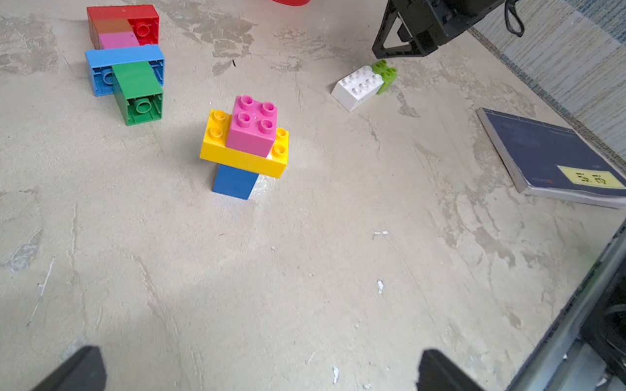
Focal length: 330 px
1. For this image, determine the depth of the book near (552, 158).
0.486m.
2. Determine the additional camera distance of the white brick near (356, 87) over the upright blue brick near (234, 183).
0.125m.
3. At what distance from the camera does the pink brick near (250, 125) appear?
0.218m.
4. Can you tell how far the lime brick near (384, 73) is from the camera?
0.421m.
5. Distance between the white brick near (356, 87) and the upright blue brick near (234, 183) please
0.199m.
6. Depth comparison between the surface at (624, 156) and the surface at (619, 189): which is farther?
The surface at (624, 156).
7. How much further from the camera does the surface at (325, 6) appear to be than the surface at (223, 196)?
0.227m.
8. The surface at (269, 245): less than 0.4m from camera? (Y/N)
Y.
